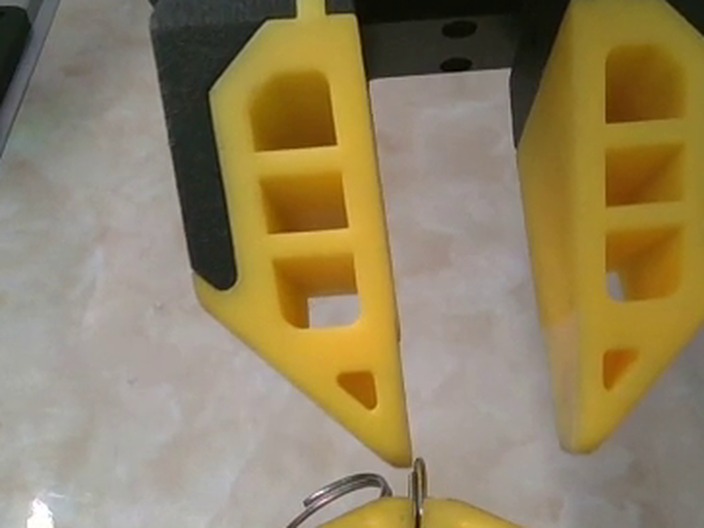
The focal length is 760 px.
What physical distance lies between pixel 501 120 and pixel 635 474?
8.15 inches

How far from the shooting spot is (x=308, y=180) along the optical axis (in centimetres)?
10.1

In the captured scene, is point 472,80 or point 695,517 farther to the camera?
point 472,80

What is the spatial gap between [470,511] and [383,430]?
0.021 metres

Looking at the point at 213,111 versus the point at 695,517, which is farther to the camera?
the point at 695,517

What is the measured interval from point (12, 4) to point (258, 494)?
1.185 ft

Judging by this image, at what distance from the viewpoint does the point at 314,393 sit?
0.104 metres

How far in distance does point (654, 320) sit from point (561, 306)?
1.4cm

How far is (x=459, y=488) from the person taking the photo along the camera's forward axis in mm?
277

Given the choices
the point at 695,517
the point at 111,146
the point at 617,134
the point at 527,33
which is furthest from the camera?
the point at 111,146

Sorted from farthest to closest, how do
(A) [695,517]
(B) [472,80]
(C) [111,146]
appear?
(B) [472,80]
(C) [111,146]
(A) [695,517]

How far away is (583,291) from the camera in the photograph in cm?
9.9

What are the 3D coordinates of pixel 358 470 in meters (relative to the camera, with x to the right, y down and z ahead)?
(0.003, 0.076, 0.282)

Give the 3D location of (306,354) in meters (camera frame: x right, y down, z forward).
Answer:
(-0.006, 0.012, 0.103)

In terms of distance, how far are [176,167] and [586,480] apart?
22.9cm

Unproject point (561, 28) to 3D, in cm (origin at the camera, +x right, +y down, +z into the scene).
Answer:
(2.9, -3.2, 10.1)

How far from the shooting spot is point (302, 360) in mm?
103

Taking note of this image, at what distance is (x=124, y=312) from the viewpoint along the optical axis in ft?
1.080

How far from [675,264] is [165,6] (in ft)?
0.247

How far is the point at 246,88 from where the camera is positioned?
9.8 cm

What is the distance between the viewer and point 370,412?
0.340 feet

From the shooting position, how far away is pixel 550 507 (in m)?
0.272

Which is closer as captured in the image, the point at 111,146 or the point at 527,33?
the point at 527,33
